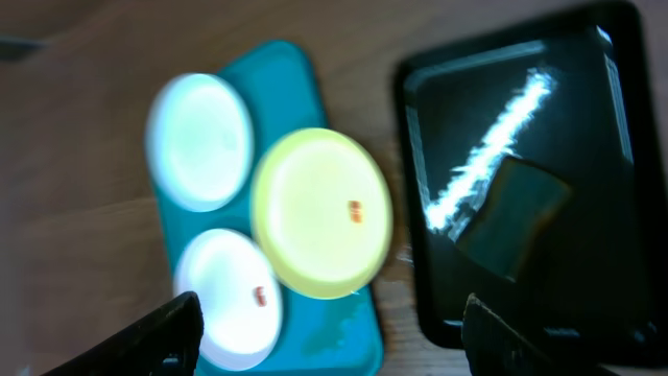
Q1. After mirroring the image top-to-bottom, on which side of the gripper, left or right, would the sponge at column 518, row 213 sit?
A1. Right

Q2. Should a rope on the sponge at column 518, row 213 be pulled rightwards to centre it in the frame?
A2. No

